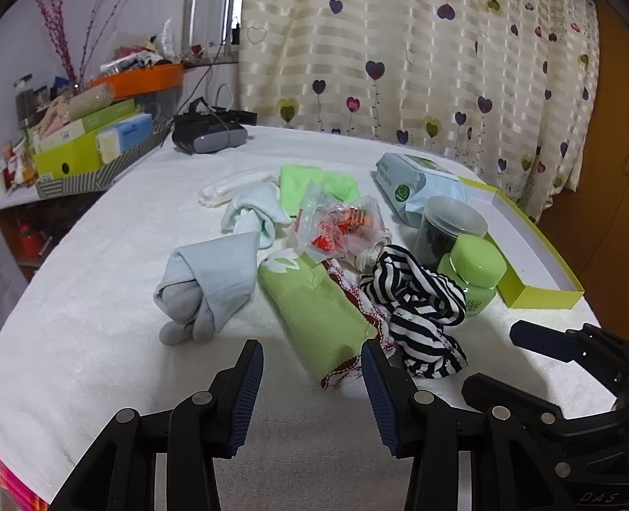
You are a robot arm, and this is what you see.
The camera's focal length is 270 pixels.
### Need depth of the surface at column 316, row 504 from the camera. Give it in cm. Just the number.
9.6

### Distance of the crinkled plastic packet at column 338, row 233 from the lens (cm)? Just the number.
20.0

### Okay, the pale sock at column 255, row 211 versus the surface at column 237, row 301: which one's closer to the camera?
surface at column 237, row 301

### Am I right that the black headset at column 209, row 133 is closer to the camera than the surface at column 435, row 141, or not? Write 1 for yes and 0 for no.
1

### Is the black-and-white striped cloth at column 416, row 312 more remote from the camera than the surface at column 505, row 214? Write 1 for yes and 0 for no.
0

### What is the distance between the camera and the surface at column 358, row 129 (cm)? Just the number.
78.2

